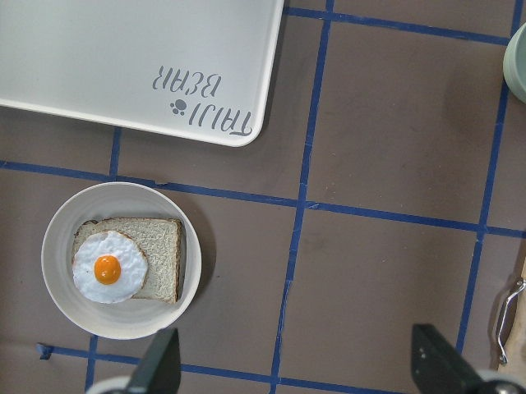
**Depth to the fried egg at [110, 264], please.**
46.4 cm

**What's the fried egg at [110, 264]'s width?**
9.4 cm

